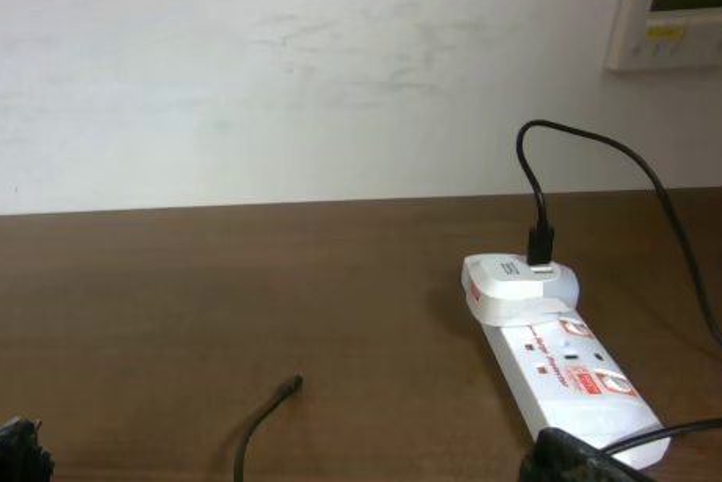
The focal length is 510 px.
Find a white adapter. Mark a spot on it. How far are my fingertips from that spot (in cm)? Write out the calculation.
Where the fingertips would meet: pixel (287, 449), depth ~ 9.5 cm
White adapter: pixel (578, 398), depth ~ 29.4 cm
Forward = object depth - fingertip depth = 29.4 - 9.5 = 19.9 cm
Right of the fingertips ~ 16.8 cm
Down from the fingertips ~ 4.4 cm
Straight-line distance = sqrt(forward**2 + right**2 + down**2) = sqrt(19.9**2 + 16.8**2 + 4.4**2) = 26.4 cm
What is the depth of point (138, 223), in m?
0.600
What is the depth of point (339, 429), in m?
0.317
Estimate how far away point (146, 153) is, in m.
0.600
